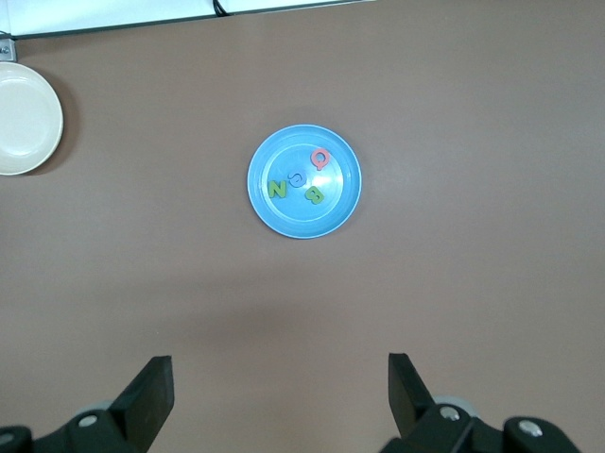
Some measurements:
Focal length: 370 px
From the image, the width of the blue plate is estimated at 20 cm.
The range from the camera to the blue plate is 65 cm.
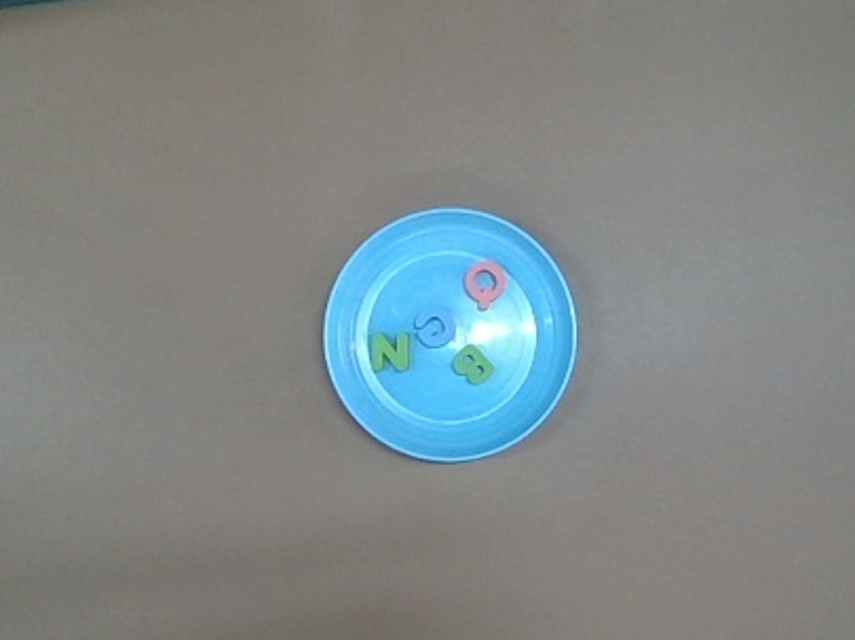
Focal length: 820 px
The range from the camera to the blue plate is 66 cm.
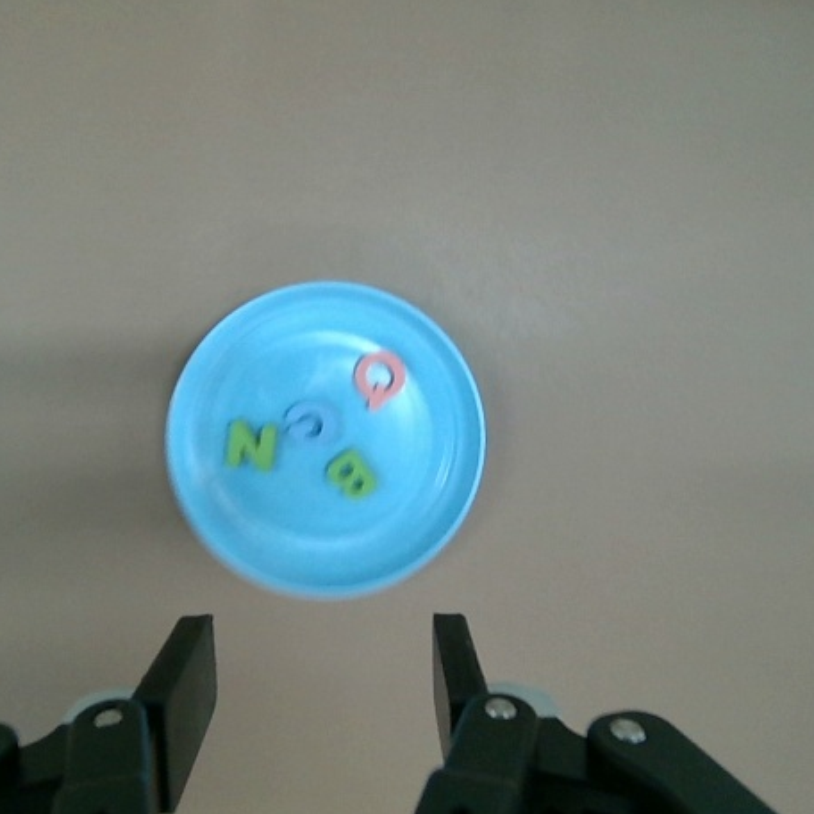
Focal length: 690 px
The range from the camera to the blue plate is 44 cm.
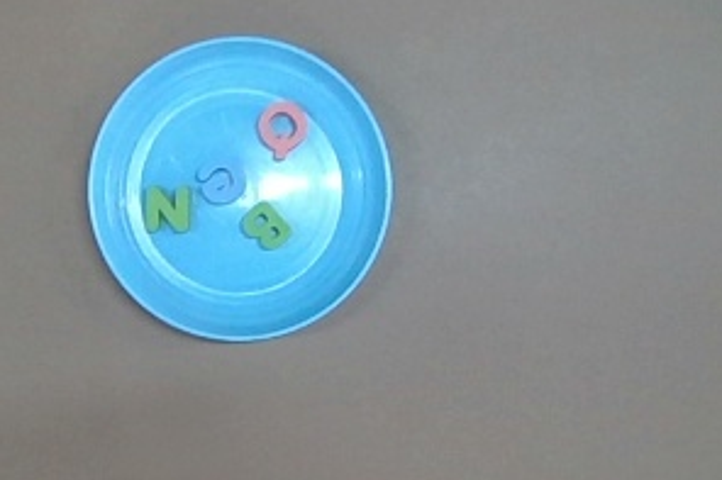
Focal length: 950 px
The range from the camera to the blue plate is 63 cm.
